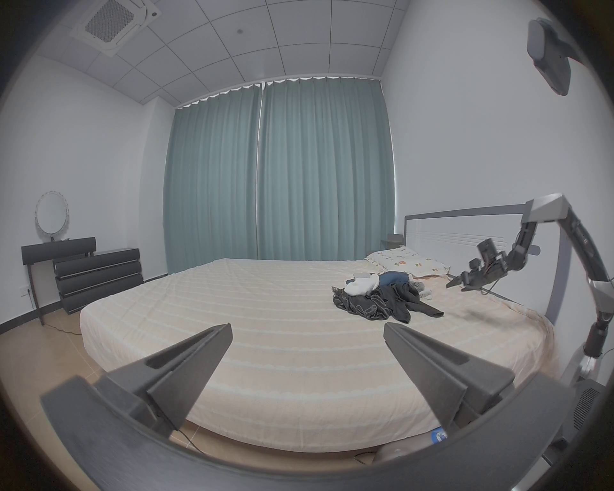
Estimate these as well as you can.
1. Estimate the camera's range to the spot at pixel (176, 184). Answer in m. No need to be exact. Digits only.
2.0
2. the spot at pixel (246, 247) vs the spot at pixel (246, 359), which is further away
spot at pixel (246, 247)
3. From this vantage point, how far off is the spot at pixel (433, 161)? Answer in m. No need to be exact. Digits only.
1.0
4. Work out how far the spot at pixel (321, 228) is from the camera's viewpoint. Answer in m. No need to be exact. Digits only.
2.0
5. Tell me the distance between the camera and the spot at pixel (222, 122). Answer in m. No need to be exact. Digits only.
1.9
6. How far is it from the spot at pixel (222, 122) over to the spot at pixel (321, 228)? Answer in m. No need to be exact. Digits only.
2.1
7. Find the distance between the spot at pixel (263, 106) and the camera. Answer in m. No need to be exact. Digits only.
1.8
